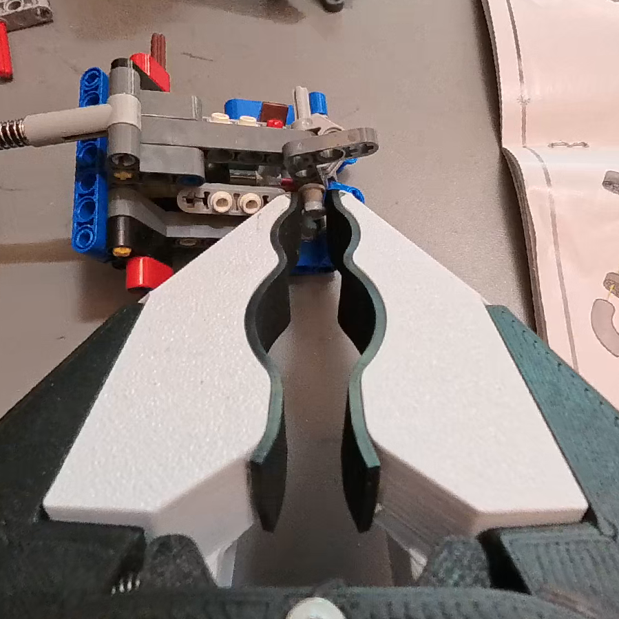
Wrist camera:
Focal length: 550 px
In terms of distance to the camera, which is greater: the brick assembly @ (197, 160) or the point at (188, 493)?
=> The brick assembly @ (197, 160)
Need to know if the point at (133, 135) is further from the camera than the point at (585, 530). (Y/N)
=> Y
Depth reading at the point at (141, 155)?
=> 13.1 centimetres
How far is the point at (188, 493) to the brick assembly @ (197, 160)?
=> 9.1 centimetres
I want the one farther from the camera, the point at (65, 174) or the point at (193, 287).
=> The point at (65, 174)
